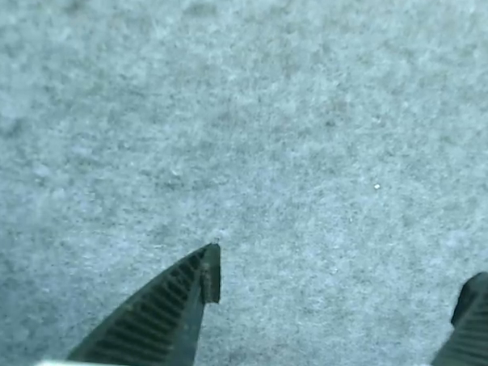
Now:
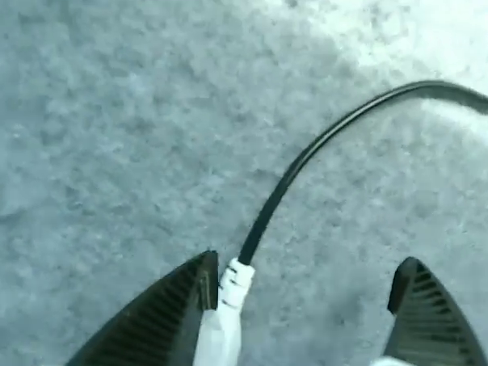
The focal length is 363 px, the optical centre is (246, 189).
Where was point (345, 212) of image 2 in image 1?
[295, 14]
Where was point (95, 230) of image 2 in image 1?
[83, 117]
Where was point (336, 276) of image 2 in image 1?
[314, 81]
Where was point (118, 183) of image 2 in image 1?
[82, 68]
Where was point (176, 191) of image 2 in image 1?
[133, 55]
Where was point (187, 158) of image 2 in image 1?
[129, 21]
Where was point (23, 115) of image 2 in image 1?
out of view
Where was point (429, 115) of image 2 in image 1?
out of view
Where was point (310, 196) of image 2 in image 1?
[255, 12]
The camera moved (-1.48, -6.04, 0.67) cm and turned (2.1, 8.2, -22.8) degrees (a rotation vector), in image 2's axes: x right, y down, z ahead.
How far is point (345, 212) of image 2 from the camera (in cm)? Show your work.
In image 1: (295, 14)
Lens distortion: small
With the camera's turn undone = (295, 14) rotated by (-2.1, -8.2, 22.8) degrees = (303, 55)
Shift in y = 55 − 212 = -157 px
Pixels from centre = 55 − 189 = -134 px
Depth = (focal length × move down − pixels from centre × move ahead) / shift = (363 × (-6.04) − (-134) × 0.67) / (-157) = (-2192.52 − (-89.78)) / (-157) = -2102.74 / (-157) = 13.4 cm
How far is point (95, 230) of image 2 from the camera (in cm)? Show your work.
In image 1: (83, 117)
Lens distortion: small
With the camera's turn undone = (83, 117) rotated by (-2.1, -8.2, 22.8) degrees = (61, 54)
Shift in y = 54 − 230 = -176 px
Pixels from centre = 54 − 189 = -135 px
Depth = (focal length × move down − pixels from centre × move ahead) / shift = (363 × (-6.04) − (-135) × 0.67) / (-176) = (-2192.52 − (-90.45)) / (-176) = -2102.07 / (-176) = 11.9 cm
